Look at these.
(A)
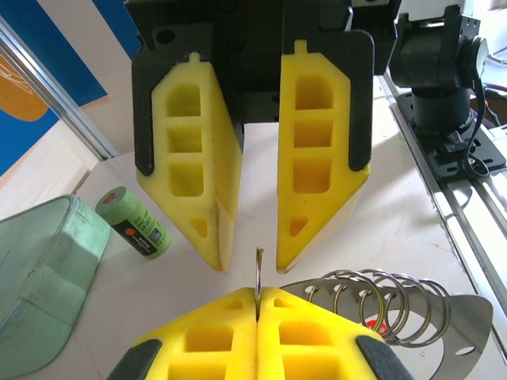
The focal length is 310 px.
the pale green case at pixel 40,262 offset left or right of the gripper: 0.29 m to the left.
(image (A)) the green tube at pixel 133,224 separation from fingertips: 0.36 m.
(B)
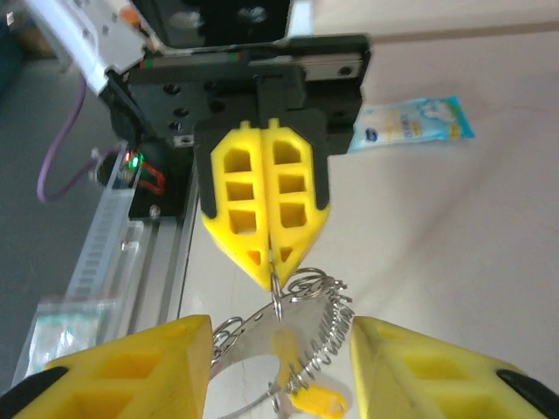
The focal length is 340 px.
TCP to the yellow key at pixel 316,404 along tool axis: 0.12 m.
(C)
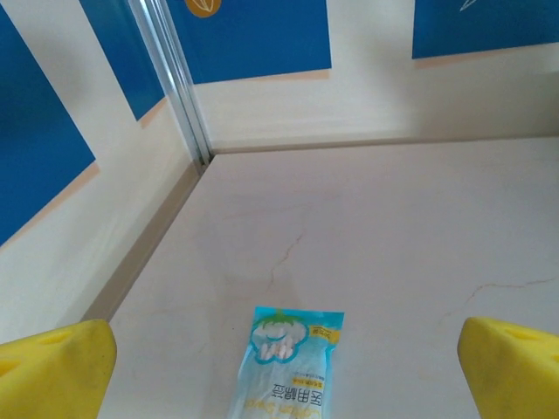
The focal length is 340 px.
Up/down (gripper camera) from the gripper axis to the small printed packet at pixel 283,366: Down.
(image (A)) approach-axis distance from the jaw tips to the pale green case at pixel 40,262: 0.26 m.
